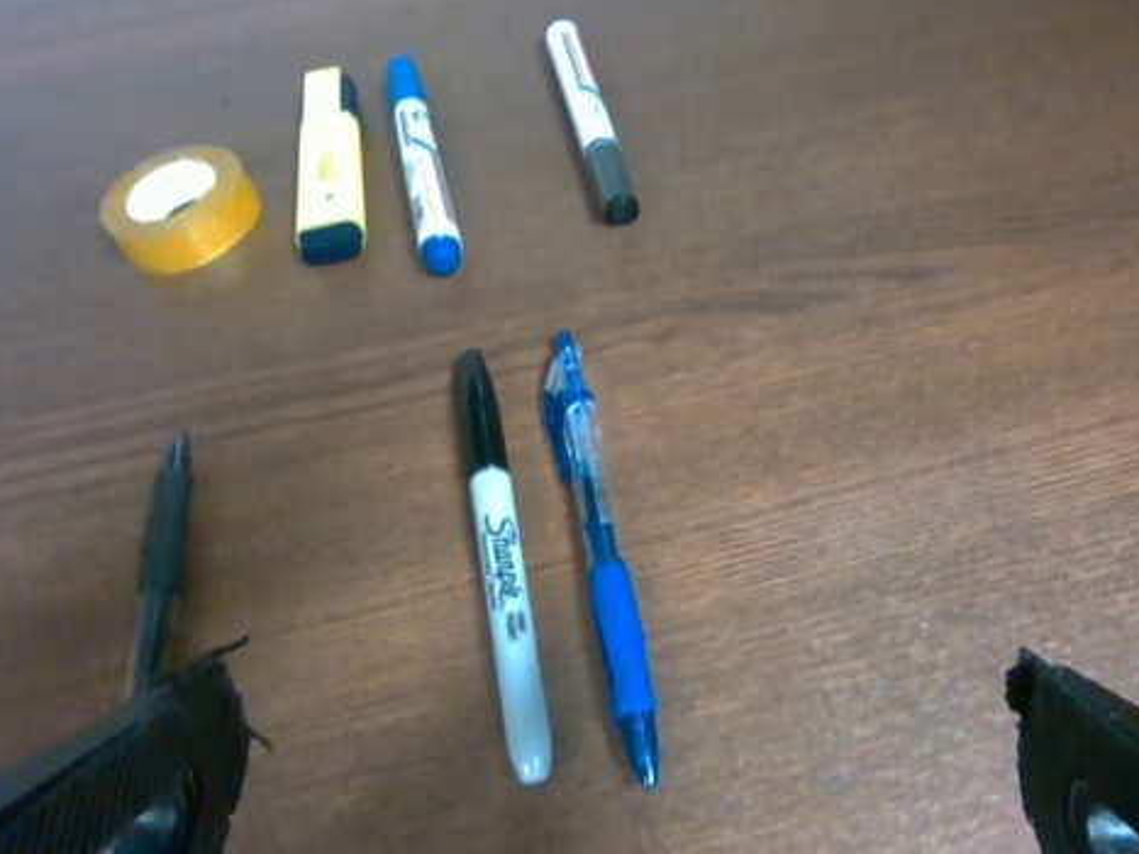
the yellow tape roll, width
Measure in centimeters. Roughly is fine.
6 centimetres
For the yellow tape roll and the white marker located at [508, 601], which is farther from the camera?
the yellow tape roll
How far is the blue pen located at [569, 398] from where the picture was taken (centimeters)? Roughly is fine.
25 centimetres
